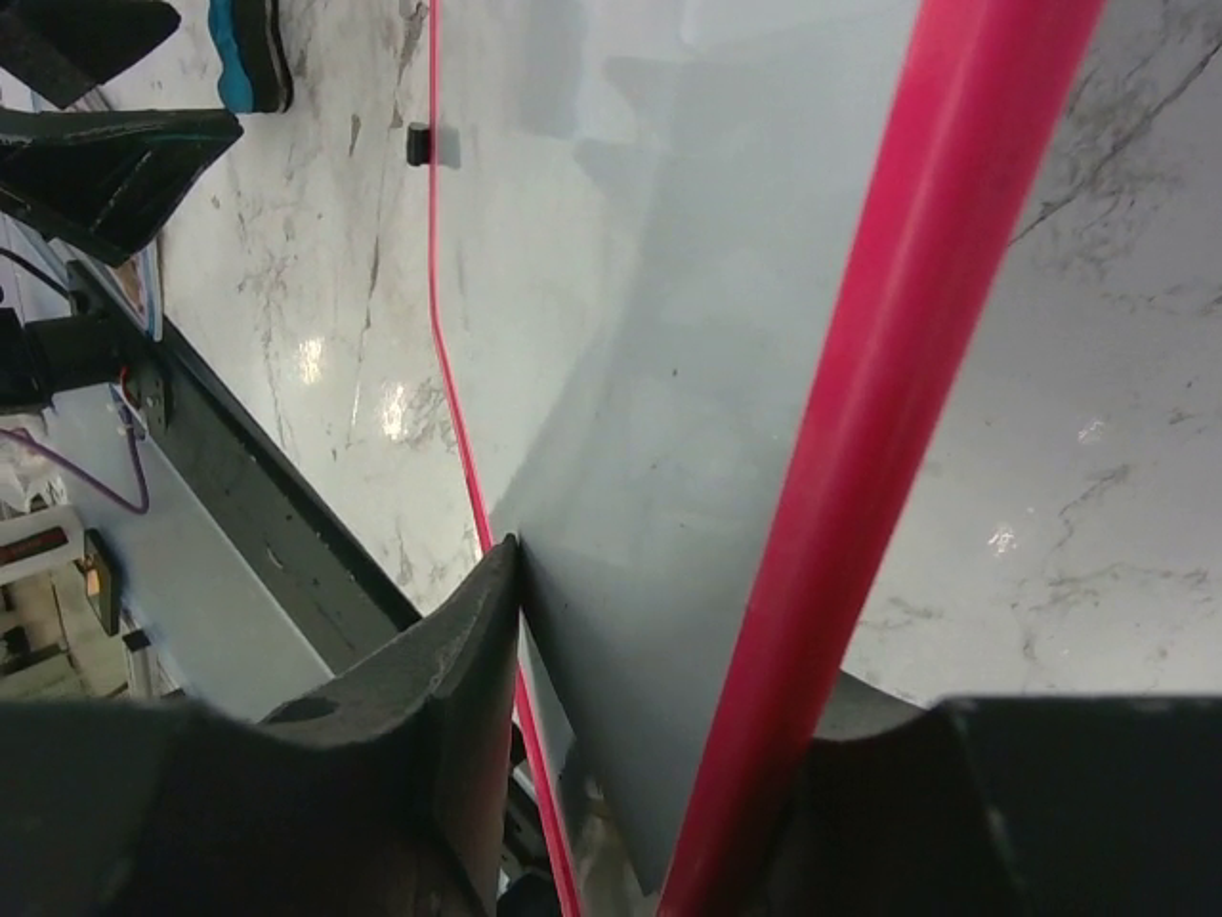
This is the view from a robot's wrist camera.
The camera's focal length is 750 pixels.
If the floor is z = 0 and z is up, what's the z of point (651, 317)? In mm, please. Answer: 143mm
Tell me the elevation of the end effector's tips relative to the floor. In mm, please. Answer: 123mm
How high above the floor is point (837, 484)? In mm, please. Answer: 170mm
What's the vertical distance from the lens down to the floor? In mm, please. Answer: 220mm
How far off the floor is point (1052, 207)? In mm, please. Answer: 0mm
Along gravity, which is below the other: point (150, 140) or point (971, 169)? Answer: Point (150, 140)
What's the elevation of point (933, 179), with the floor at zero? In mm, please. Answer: 168mm
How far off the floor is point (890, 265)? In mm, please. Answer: 168mm
